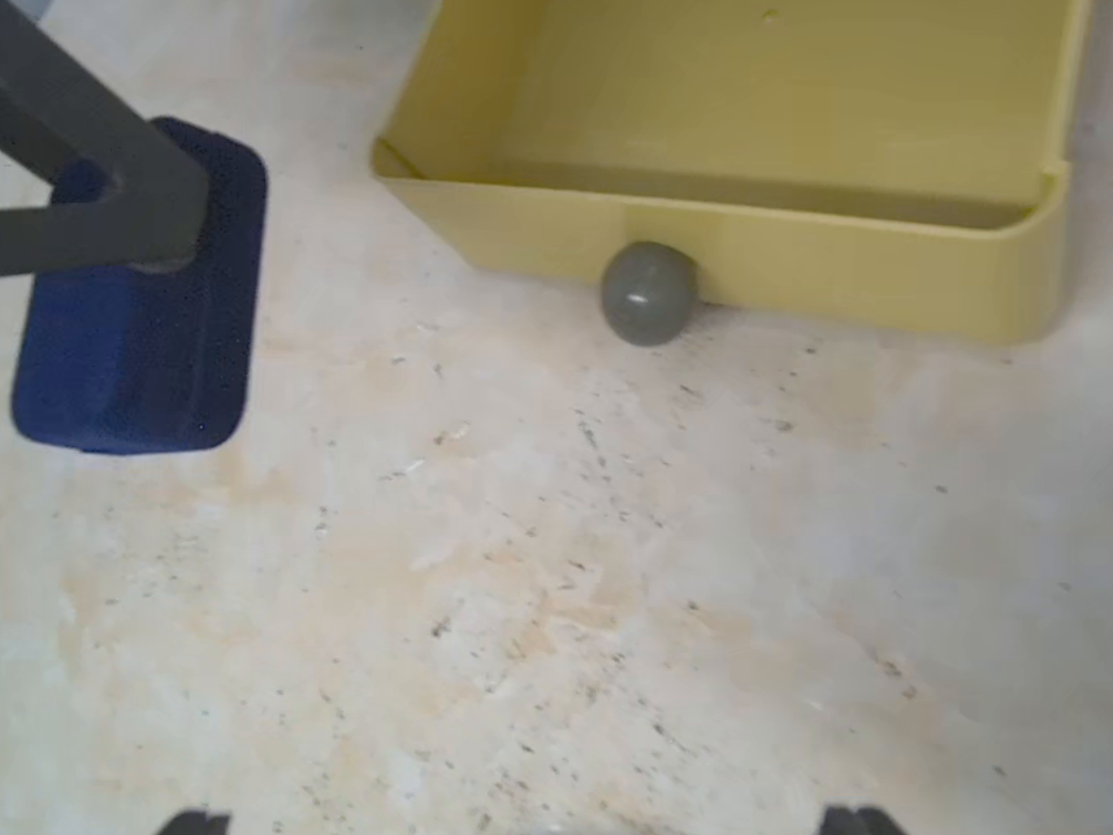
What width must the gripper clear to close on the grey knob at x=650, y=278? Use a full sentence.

The grey knob at x=650, y=278 is roughly 2.7 cm across.

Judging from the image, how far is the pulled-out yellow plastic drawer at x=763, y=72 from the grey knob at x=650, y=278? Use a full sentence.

A straight line from the pulled-out yellow plastic drawer at x=763, y=72 to the grey knob at x=650, y=278 would be 9.7 cm long.

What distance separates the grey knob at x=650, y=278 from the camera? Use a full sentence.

The photo places the grey knob at x=650, y=278 at a depth of 24.1 cm.

